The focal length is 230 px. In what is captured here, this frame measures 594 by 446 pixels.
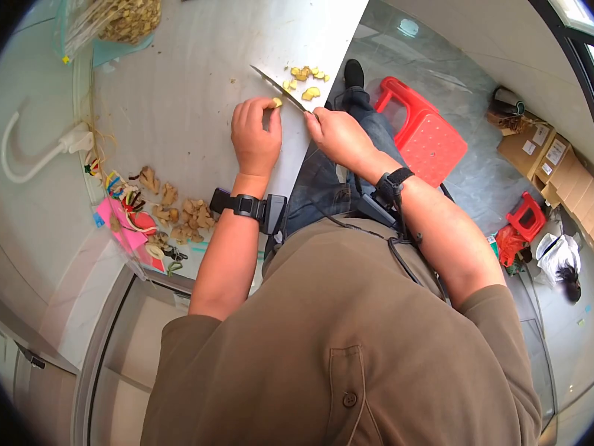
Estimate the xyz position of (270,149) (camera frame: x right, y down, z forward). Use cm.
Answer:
(-4.4, -12.2, 36.7)

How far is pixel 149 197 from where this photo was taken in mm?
541

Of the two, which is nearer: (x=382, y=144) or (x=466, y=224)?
(x=466, y=224)

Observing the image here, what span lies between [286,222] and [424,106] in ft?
2.284

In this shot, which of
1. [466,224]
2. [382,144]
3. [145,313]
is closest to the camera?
[466,224]

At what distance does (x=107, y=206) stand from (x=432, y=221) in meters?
0.845

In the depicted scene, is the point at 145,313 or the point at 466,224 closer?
the point at 466,224

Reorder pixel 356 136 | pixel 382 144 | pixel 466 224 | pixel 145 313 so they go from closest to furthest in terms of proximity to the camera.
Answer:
pixel 466 224 → pixel 356 136 → pixel 382 144 → pixel 145 313

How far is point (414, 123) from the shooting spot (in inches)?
27.68

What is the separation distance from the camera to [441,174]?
32.05 inches

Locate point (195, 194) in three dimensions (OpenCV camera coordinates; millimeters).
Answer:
(-255, -69, 528)

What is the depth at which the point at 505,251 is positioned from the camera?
167.3 centimetres

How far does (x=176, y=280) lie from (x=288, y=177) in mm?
676

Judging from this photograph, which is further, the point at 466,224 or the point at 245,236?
the point at 245,236

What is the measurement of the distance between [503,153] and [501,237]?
1.104 meters

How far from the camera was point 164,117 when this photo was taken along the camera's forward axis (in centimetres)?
39.8

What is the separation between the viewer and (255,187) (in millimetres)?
392

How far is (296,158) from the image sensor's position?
45.2 cm

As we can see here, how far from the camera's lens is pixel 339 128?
337mm

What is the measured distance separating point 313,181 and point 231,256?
1.179ft

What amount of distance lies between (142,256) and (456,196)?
1980mm

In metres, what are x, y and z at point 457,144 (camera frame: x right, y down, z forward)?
(0.636, -0.312, 0.703)

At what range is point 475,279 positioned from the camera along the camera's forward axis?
219 millimetres
